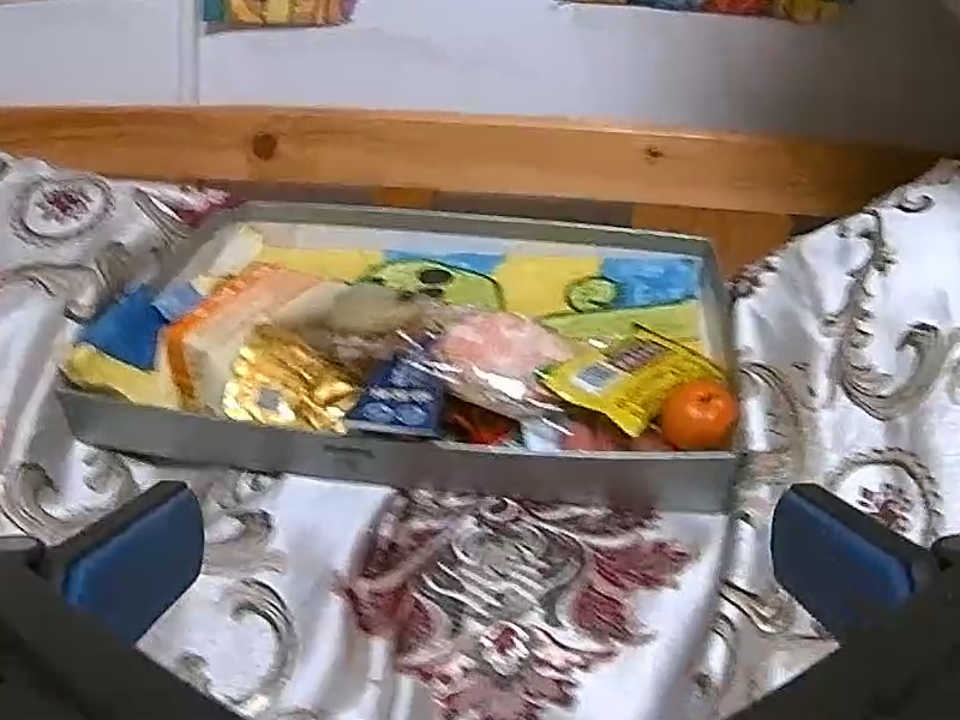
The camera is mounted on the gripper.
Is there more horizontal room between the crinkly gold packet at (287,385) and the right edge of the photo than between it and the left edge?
Yes.
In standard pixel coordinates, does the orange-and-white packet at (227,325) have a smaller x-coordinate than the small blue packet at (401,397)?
Yes.
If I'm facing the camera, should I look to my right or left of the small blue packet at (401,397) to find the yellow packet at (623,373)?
Left.
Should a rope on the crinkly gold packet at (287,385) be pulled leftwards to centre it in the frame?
No.
